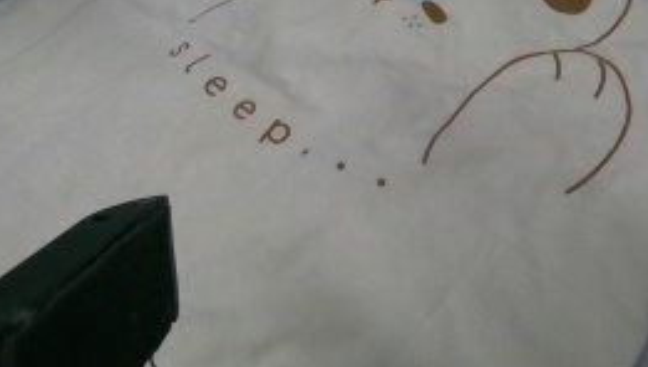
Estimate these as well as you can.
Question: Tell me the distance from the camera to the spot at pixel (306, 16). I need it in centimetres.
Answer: approx. 21.0 cm

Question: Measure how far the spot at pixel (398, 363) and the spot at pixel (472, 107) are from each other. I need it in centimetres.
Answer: approx. 8.3 cm

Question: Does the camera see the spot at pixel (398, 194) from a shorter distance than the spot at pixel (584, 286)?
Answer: no

